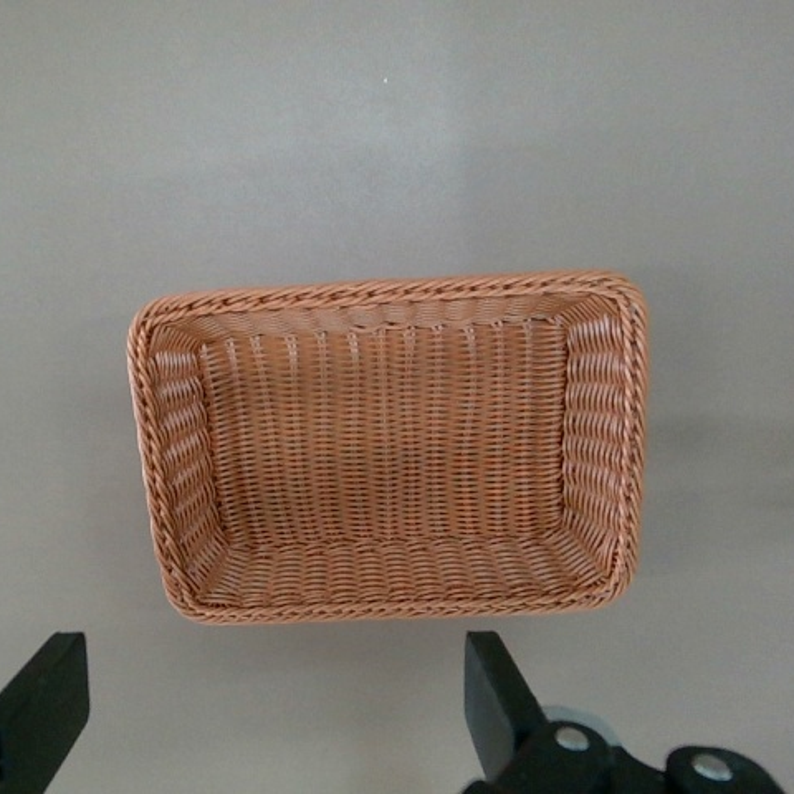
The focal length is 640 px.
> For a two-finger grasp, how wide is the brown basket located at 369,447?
Best guess: 23.2 cm.
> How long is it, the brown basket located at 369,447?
Around 33.1 cm long.
